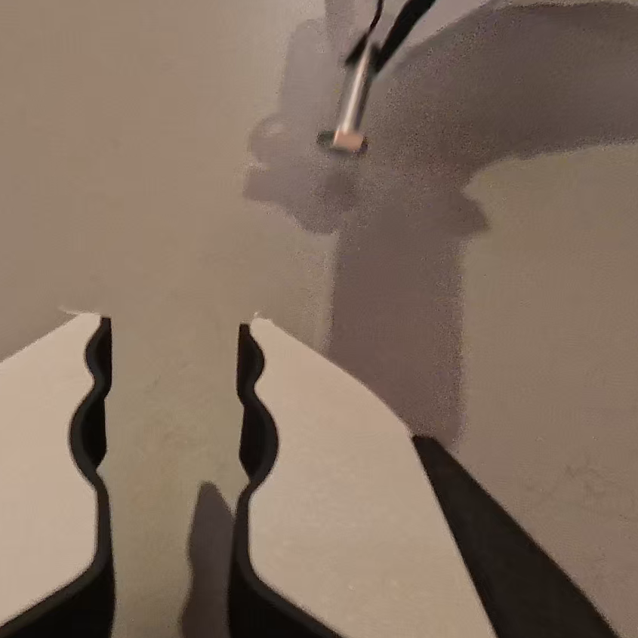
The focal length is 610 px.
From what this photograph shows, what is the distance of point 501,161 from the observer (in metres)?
0.30

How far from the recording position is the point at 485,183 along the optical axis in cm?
28.6

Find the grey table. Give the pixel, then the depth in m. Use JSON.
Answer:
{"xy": [2, 115], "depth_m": 0.243}

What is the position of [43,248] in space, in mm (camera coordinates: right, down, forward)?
(-106, -27, 215)

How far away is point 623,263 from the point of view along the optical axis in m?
0.28

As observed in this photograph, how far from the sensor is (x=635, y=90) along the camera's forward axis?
34.0 cm

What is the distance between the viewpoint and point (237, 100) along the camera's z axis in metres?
0.28

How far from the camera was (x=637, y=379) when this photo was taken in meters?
0.25

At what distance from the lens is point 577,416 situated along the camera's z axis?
9.35 inches

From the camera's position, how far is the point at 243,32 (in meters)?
0.30

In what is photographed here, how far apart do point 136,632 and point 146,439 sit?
5.9 centimetres

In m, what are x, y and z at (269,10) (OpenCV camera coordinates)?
(-0.030, -0.151, 0.315)

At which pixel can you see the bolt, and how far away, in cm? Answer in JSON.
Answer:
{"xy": [350, 107], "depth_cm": 22.9}
